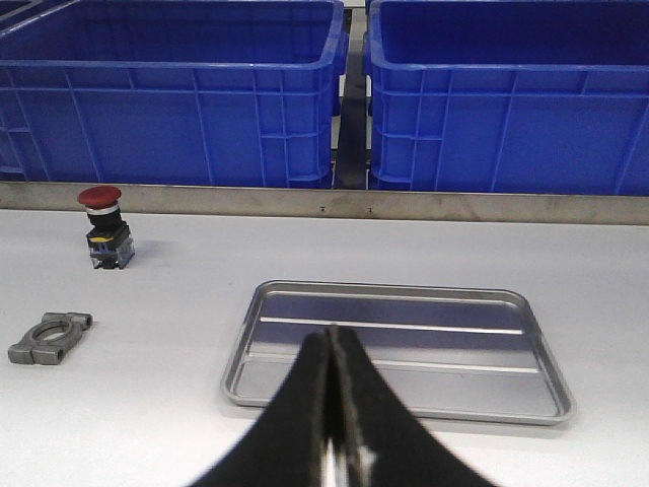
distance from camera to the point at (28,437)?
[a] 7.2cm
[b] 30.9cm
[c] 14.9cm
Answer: [b]
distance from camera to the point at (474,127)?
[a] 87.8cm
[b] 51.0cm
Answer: [b]
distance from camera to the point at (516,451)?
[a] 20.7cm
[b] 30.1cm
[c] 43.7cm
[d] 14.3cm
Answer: [b]
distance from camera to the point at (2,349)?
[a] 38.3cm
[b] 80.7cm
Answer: [a]
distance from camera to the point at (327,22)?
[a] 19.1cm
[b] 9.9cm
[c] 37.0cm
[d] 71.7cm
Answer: [d]
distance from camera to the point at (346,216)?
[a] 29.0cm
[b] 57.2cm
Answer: [b]
